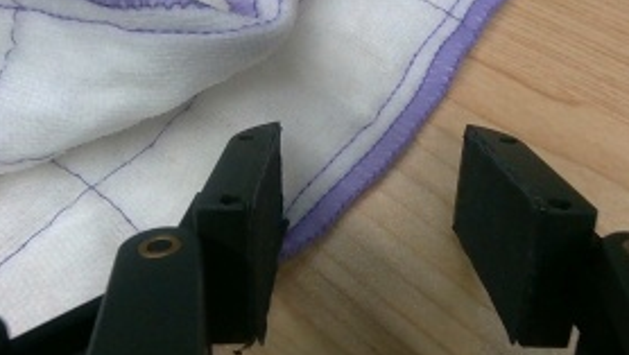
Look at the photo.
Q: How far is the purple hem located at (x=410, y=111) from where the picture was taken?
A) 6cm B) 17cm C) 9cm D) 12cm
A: D
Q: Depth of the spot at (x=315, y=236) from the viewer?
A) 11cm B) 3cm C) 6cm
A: A
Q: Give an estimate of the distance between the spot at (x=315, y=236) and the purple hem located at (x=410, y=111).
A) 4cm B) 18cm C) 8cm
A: A
